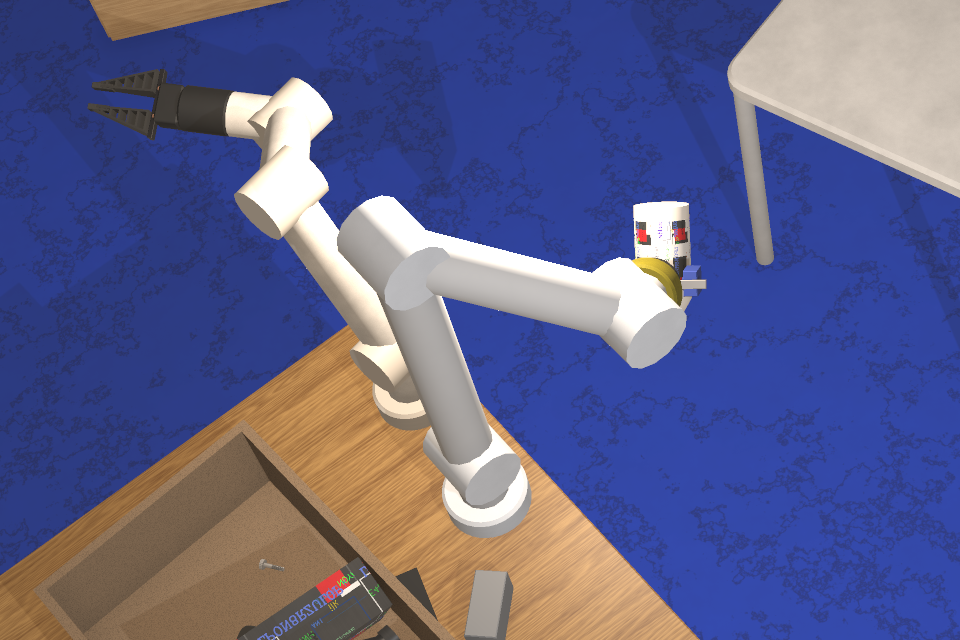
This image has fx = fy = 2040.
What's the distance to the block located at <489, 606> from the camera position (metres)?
Approximately 2.23 metres
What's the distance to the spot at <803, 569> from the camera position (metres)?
Approximately 2.99 metres
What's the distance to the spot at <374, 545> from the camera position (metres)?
Approximately 2.35 metres
